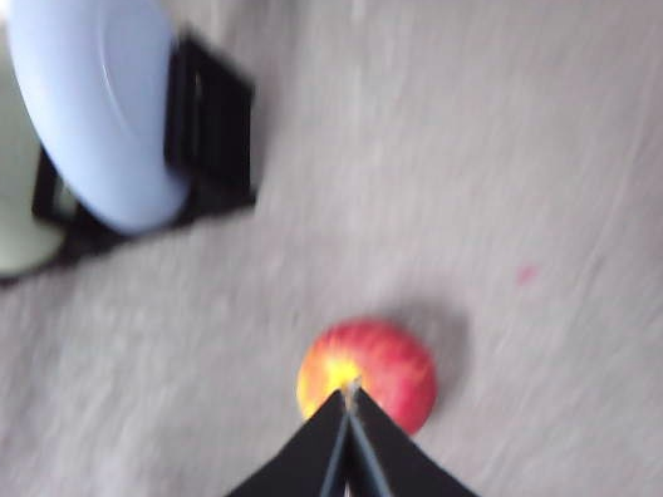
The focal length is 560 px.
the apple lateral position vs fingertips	right by 1 cm
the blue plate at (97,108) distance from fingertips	27 cm
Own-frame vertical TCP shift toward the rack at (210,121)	up
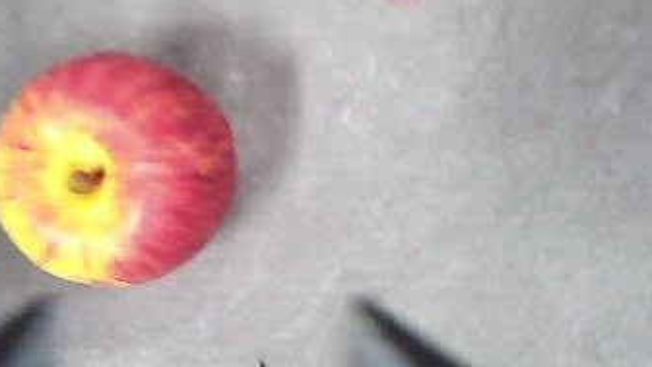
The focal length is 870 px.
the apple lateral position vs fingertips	left by 3 cm
